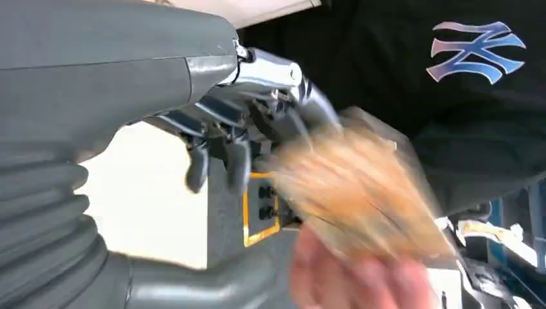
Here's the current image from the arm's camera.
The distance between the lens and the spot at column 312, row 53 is 0.515 m.
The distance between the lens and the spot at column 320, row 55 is 0.505 m.
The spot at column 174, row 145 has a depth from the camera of 0.476 m.
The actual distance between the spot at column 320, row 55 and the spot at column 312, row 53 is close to 0.017 m.
